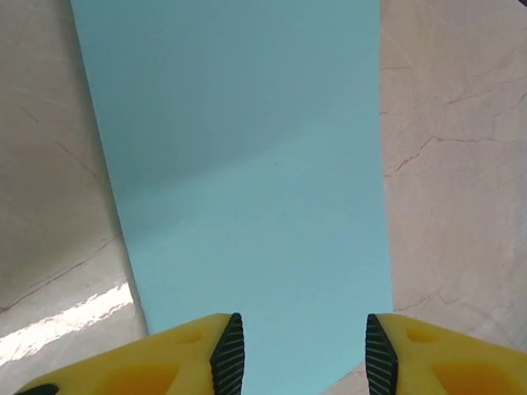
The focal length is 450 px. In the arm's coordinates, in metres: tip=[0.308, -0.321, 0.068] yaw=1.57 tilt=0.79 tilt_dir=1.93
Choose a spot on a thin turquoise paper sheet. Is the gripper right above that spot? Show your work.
Thin turquoise paper sheet: at (227, 9)
Going straight down, the gripper lands at: (185, 266)
Offset right in the picture ≈ 0.015 m
Offset up in the picture ≈ 0.071 m
Picture right, in the arm's axes = (cos(yaw), sin(yaw)) = (cos(1.57), sin(1.57)) = (0.001, 1.000)
Picture up, in the arm's axes = (-sin(yaw), cos(yaw)) = (-1.000, 0.001)
Move = offset right * picture right + offset up * picture up = 0.015 * (0.001, 1.000) + 0.071 * (-1.000, 0.001) = (-0.071, 0.015) m
New position = tip + move = (0.308, -0.321) + (-0.071, 0.015) = (0.237, -0.306) m
Length of the move = sqrt((-0.071)^2 + 0.015^2) = 0.073 m
Lined up (within 0.02 m)? 0.073 >= 0.02, so no
